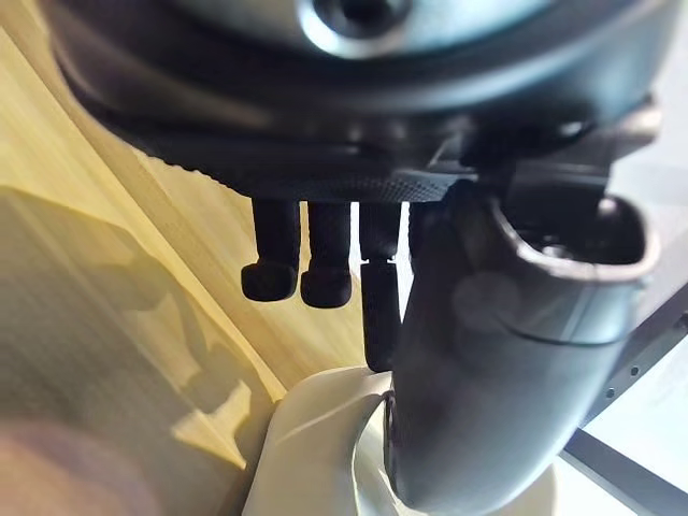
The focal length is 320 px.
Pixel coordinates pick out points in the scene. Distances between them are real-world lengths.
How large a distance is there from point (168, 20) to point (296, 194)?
0.134ft

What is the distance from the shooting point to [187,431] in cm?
12.1

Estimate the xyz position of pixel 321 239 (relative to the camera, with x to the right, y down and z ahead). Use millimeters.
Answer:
(-13, -13, 119)

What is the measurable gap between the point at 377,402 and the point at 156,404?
81 mm

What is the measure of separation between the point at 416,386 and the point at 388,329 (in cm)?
6.1

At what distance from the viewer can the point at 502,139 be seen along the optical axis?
4.9 cm

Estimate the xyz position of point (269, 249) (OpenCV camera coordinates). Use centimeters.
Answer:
(-3.4, -1.0, 12.3)

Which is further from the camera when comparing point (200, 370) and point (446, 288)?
point (200, 370)

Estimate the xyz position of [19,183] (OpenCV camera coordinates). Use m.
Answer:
(-0.119, -0.032, 0.111)

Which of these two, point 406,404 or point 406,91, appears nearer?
point 406,91

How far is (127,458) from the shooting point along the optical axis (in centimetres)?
9.8

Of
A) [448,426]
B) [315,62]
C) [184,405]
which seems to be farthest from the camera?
[184,405]

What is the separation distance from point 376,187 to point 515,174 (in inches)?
1.10

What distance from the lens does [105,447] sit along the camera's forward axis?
0.308ft

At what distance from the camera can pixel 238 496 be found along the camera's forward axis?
127mm

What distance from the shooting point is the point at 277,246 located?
0.124m

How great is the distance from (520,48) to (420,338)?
0.046 m

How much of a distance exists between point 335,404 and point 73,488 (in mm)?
82

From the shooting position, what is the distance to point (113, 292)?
0.124 m

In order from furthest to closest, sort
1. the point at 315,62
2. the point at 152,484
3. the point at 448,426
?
the point at 152,484, the point at 448,426, the point at 315,62

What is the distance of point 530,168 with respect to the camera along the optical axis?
0.158ft

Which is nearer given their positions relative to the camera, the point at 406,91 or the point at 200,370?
the point at 406,91

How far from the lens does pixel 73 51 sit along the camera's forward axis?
0.042 m
